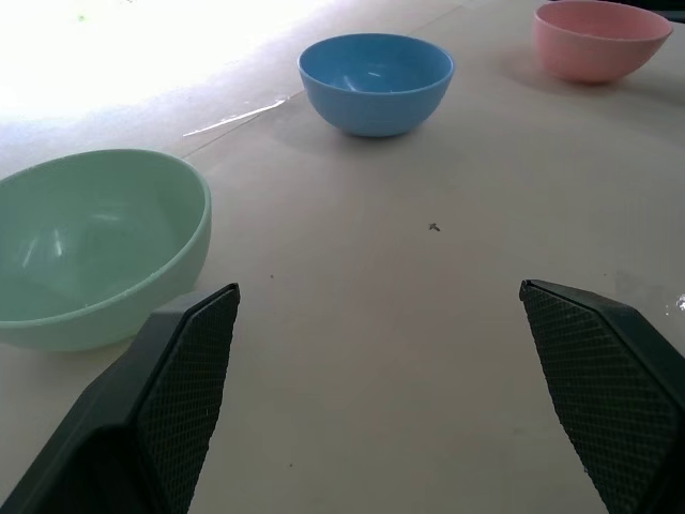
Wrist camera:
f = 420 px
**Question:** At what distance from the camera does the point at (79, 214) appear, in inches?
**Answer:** 10.0 inches.

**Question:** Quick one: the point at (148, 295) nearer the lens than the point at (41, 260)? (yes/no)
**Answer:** Yes.

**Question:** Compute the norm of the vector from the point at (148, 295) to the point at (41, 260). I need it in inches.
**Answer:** 4.1 inches.

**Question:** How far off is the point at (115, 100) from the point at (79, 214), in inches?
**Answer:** 8.7 inches.

